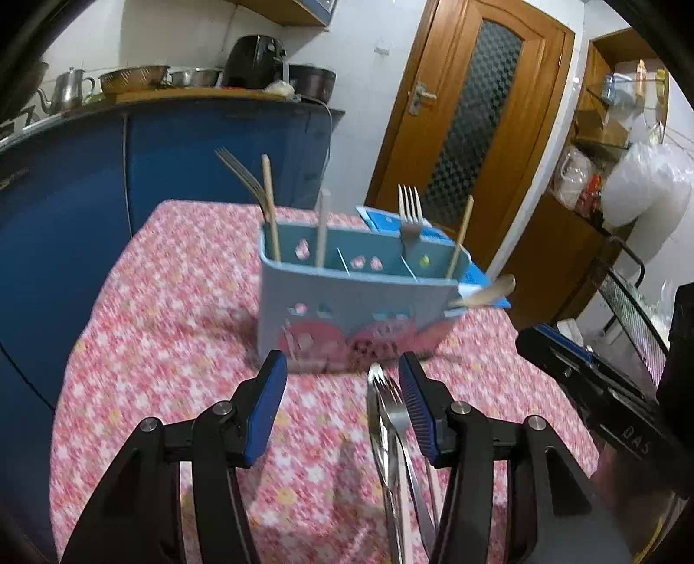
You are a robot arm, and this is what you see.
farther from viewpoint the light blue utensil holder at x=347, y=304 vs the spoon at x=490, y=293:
the spoon
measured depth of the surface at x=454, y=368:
26.6 centimetres
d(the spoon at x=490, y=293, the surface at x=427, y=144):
124.8 centimetres
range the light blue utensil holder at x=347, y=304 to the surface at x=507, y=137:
149.3 centimetres
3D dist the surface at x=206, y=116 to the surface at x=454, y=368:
70.6 centimetres
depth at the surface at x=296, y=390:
20.7 centimetres
